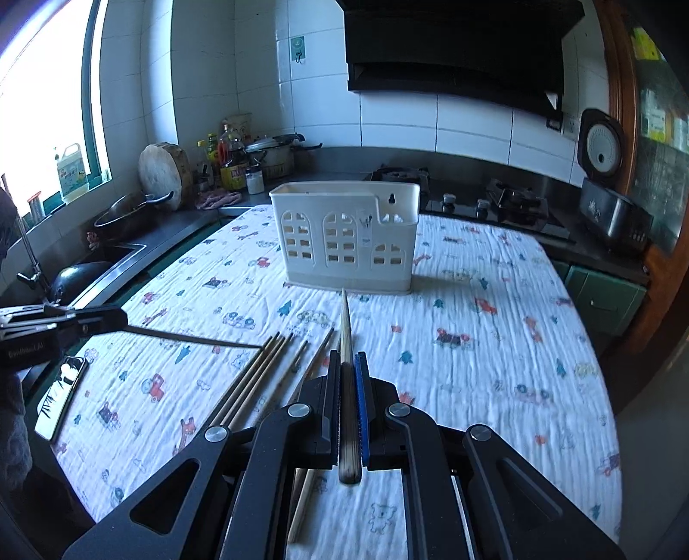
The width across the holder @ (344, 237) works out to 19 centimetres.
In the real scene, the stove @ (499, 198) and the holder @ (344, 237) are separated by 71 centimetres, point to point.
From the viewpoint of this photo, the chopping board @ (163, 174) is 75 centimetres away.
